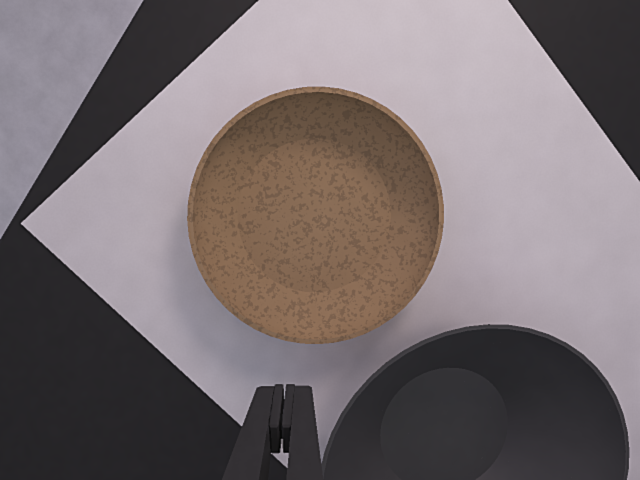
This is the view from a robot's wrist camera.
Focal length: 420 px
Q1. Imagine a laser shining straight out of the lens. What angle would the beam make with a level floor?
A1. 80°

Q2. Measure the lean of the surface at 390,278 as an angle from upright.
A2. 50°

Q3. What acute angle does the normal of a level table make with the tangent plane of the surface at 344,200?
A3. 90°

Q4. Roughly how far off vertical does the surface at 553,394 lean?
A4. 44°

